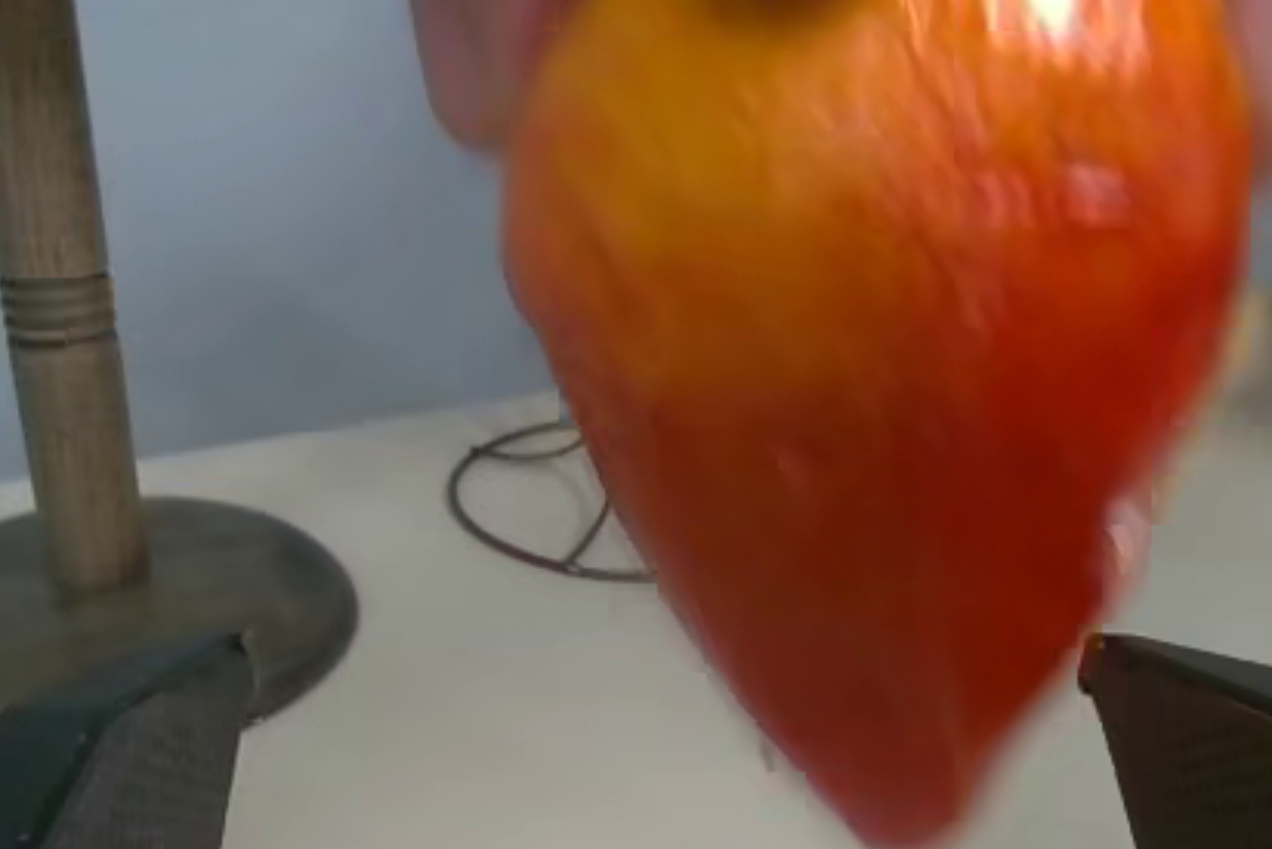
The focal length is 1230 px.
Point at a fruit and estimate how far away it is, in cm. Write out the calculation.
Pixel: (887, 372)
Edge pixels: (596, 467), (1249, 172)
Span in pixels = √((1249 − 596)² + (467 − 172)²) = 717 px
True span ≈ 5.0 cm
Depth = focal length × true span ÷ span in pixels = 1230 × 5.0 ÷ 717 = 8.6 cm
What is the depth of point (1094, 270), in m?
0.08
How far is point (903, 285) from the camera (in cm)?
7.9
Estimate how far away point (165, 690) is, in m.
0.08
